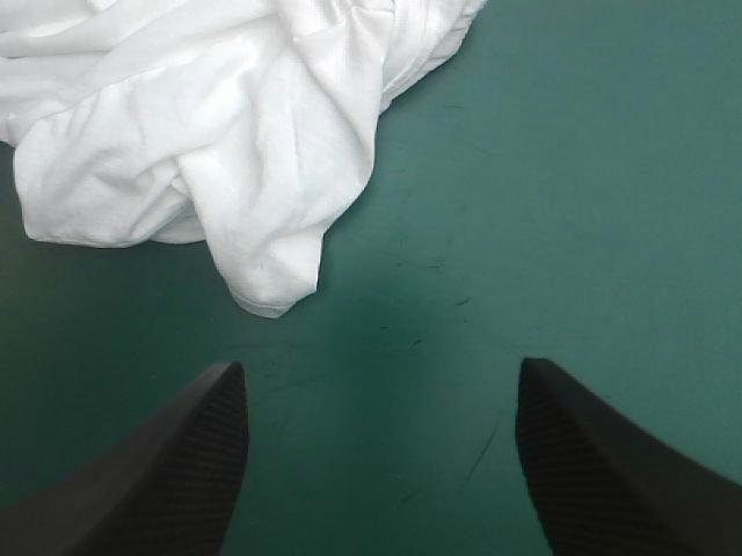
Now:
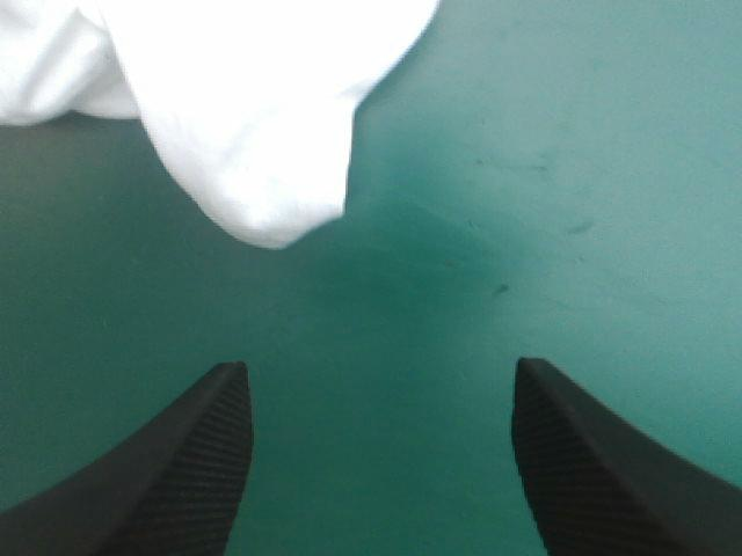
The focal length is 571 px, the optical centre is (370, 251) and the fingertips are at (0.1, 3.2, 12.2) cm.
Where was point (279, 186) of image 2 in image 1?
[279, 275]
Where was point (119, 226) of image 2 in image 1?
[171, 310]
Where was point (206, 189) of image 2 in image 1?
[238, 277]
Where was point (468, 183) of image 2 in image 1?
[394, 277]
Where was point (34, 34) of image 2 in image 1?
[143, 197]
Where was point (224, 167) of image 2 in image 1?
[249, 264]
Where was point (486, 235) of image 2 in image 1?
[406, 308]
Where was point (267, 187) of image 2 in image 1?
[272, 275]
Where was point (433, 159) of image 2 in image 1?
[372, 263]
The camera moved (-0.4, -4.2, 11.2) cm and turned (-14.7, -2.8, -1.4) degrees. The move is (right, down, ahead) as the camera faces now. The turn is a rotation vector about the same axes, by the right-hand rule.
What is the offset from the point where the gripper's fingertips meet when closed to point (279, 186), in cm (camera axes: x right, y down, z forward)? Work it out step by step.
In image 1: (279, 275)
Lens distortion: small
Without the rotation = (279, 275) rotated by (14.7, 2.8, 1.4) degrees = (307, 125)
Disparity in y = 125 − 186 = -61 px
Pixels from centre = 125 − 251 = -126 px
Depth = (focal length × move down − pixels from centre × move ahead) ÷ disparity = (571 × (-4.2) − (-126) × 11.2) ÷ (-61) = (-2398.2 − (-1411.2)) ÷ (-61) = -987 ÷ (-61) = 16.2 cm
Right of the camera = (x − centre x) × depth ÷ focal length = (279 − 370) × 16.2 ÷ 571 = -2.6 cm
Down from the camera = (y − centre y) × depth ÷ focal length = (186 − 251) × 16.2 ÷ 571 = -1.8 cm
Offset = (right, down, depth) − fingertips = (-2.6, -1.8, 16.2) − (0.1, 3.2, 12.2) = (-2.7, -5.0, 4.0) cm
Between the fingers? no
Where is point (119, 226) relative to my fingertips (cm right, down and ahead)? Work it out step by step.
In image 1: (171, 310)
Lens distortion: small
Without the rotation = (171, 310) rotated by (14.7, 2.8, 1.4) degrees = (201, 158)
Disparity in x = 201 − 119 = 82 px
Pixels from centre = 201 − 370 = -169 px
Depth = (focal length × move right − pixels from centre × move ahead) ÷ disparity = (571 × (-0.4) − (-169) × 11.2) ÷ 82 = (-228.4 − (-1892.8)) ÷ 82 = 1664.4 ÷ 82 = 20.3 cm
Right of the camera = (x − centre x) × depth ÷ focal length = (119 − 370) × 20.3 ÷ 571 = -8.9 cm
Down from the camera = (y − centre y) × depth ÷ focal length = (226 − 251) × 20.3 ÷ 571 = -0.9 cm
Offset = (right, down, depth) − fingertips = (-8.9, -0.9, 20.3) − (0.1, 3.2, 12.2) = (-9.0, -4.1, 8.1) cm
Between the fingers? no
